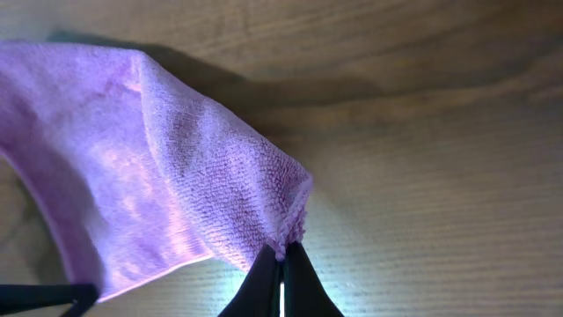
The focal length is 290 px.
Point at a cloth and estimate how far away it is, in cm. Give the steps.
Pixel: (149, 214)
Opposite edges: (156, 62), (156, 277)
Span in pixels = 277 − 62 = 215 px
True span ≈ 16.5 cm
Distance from the camera = focal length × true span ÷ span in pixels = 290 × 16.5 ÷ 215 = 22.3 cm
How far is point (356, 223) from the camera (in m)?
0.191
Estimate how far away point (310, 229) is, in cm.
19.9
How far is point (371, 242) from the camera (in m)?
0.188
